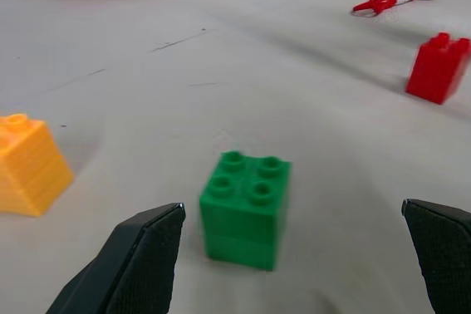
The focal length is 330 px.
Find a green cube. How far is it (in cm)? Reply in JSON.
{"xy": [244, 197], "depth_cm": 12.3}
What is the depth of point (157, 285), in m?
0.077
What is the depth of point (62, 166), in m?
0.170
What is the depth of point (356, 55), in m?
0.305
